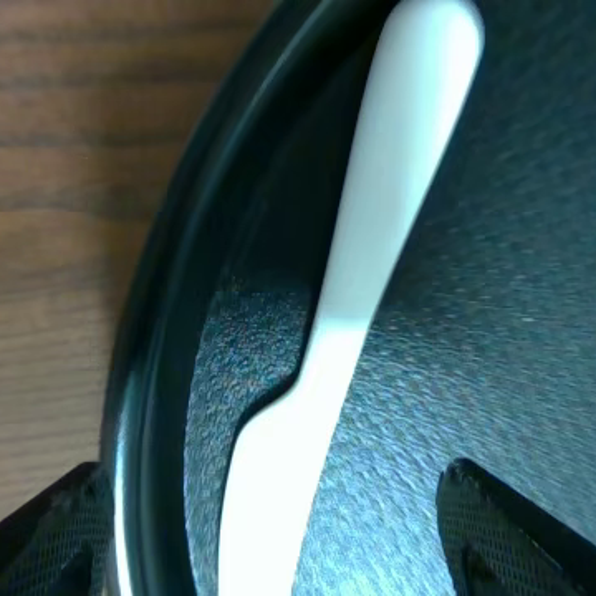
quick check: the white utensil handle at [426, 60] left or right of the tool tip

right

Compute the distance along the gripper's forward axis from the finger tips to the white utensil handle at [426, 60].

5.7 cm

